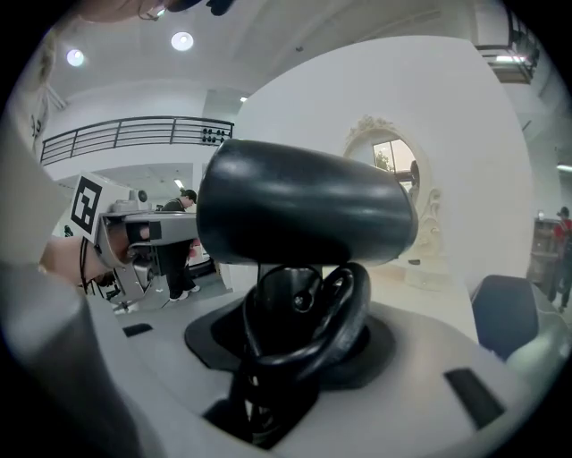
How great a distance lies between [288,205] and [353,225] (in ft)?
0.134

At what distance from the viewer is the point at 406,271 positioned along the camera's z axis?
0.441 m

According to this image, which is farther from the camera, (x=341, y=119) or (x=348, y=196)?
(x=341, y=119)

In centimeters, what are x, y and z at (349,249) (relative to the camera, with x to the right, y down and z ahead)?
(4.0, 1.5, 8.3)

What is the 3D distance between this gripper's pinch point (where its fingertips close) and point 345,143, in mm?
865

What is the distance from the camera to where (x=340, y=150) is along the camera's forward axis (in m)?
0.730

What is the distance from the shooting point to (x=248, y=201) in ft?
0.212

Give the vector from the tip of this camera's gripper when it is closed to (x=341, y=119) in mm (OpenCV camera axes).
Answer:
(341, -715, 570)

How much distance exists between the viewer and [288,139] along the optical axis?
114.7cm

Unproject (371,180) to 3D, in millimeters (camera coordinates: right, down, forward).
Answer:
(55, -30, 78)

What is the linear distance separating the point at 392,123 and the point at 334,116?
39.6 cm

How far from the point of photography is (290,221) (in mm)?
71

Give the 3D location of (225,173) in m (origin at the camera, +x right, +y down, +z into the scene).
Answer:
(-0.031, -0.026, 0.061)

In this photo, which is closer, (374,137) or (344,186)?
(344,186)

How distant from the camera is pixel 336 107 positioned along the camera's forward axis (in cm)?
68.6

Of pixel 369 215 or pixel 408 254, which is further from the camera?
pixel 408 254

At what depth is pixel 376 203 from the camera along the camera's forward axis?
7.6cm

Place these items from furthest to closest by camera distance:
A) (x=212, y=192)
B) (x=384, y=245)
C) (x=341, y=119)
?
(x=341, y=119) > (x=384, y=245) > (x=212, y=192)

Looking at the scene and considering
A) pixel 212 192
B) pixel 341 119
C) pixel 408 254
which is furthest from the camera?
pixel 341 119

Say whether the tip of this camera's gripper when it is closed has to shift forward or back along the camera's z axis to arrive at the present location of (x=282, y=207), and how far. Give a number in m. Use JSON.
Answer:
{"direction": "back", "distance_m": 0.039}

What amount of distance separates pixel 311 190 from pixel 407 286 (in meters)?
0.652

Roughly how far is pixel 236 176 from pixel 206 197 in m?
0.020

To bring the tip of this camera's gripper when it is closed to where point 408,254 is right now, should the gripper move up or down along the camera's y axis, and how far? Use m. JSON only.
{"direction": "down", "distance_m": 0.076}

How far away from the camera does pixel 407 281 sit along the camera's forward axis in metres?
0.433

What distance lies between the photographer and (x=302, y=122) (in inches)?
37.86

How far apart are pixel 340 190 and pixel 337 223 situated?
0.019 metres

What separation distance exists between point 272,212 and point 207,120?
4313 millimetres
